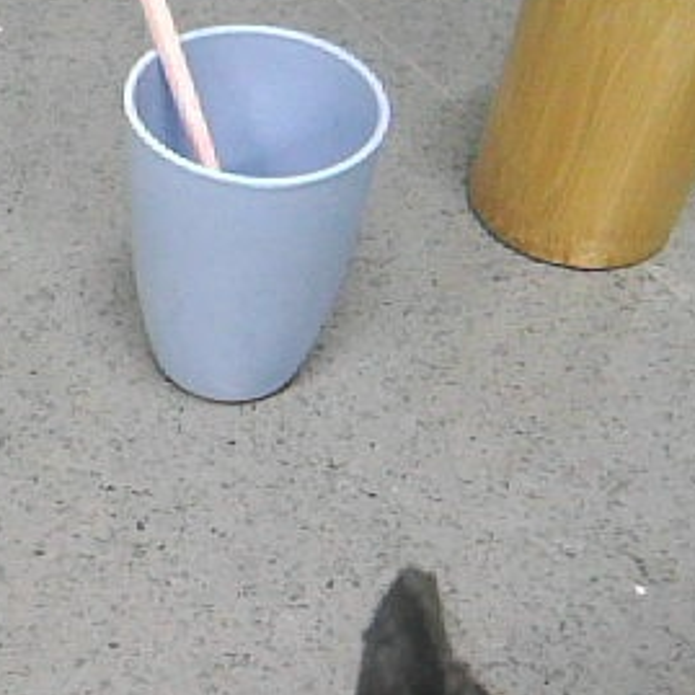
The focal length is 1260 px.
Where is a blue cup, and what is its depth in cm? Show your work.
Location: (244, 246)
Edges: (257, 27), (257, 396)
Apparent span = 396 − 27 = 369 px
True span ≈ 11.8 cm
Distance = focal length × true span ÷ apparent span = 1260 × 11.8 ÷ 369 = 40.3 cm
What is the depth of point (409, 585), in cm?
11.8
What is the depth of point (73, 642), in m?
0.372
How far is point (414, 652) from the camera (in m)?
0.111
